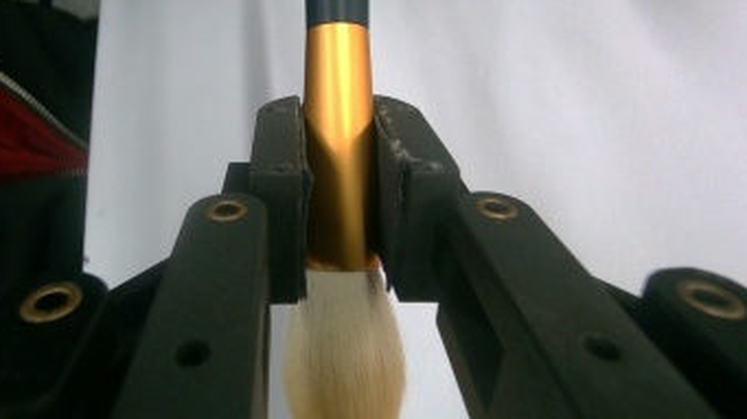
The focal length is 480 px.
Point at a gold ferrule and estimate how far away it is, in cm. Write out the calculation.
Location: (338, 80)
Endpoints: (335, 22), (343, 268)
Apparent size = sqrt((343 - 335)^2 + (268 - 22)^2) = 246 px
Real size: about 4.4 cm
Distance = focal length * real size / apparent size = 480 * 4.4 / 246 = 8.6 cm
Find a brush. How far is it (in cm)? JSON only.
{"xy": [345, 367], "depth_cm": 7.3}
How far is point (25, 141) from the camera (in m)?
0.241
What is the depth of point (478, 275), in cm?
6.3
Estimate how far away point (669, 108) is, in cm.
19.5
